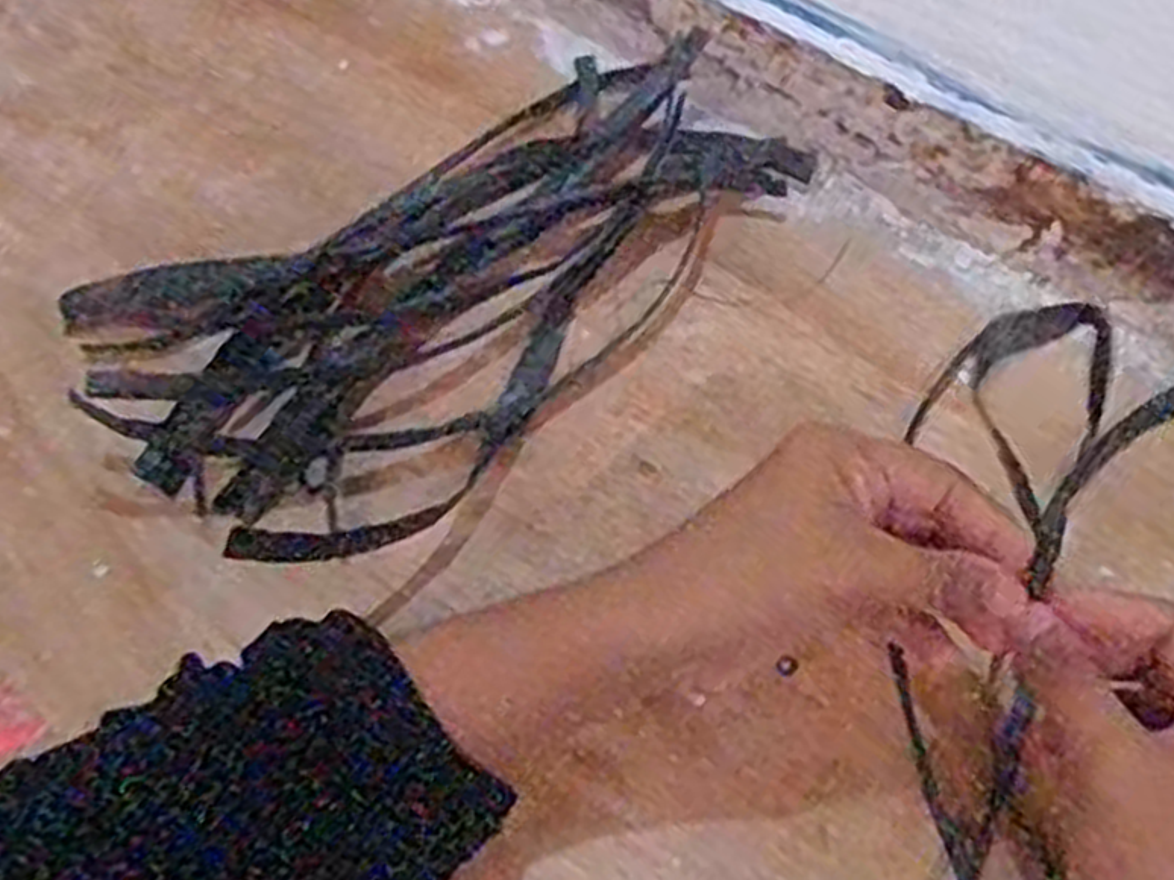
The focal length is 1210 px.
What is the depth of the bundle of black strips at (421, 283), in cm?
49.8
